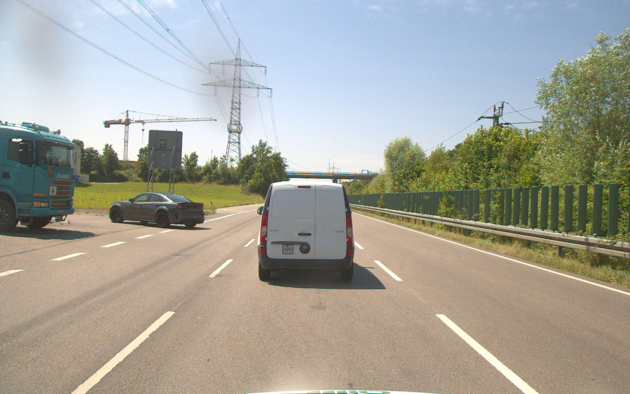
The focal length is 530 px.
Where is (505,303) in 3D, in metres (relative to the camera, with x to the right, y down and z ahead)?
(2.71, 1.53, 7.76)

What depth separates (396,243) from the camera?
1788 cm

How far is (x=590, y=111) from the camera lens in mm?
17601

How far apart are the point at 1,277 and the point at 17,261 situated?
2.32 m

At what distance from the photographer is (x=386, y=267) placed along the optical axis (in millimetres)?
11678

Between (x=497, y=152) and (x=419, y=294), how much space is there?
21.4 metres

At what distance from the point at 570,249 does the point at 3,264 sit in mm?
13764

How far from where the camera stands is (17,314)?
22.0 ft

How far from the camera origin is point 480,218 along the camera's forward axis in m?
22.0

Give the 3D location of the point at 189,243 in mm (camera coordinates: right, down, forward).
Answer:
(-4064, 1487, 16521)

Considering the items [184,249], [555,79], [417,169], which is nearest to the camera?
[184,249]

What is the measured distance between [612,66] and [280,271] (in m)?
14.1

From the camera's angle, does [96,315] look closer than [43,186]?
Yes

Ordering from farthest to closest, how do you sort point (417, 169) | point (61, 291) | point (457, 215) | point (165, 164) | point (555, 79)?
point (417, 169)
point (165, 164)
point (457, 215)
point (555, 79)
point (61, 291)

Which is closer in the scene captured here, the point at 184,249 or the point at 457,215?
the point at 184,249

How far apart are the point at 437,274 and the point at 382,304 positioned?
3.31 meters

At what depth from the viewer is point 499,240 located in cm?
1852

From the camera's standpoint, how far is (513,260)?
13.5 metres

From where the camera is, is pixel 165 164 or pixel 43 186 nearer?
pixel 43 186

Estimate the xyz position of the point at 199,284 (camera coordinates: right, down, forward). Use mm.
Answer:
(-2073, 1477, 9068)

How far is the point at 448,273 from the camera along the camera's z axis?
35.8ft

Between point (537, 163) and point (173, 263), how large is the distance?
15321 mm

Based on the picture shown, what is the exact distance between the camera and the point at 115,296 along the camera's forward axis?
788cm
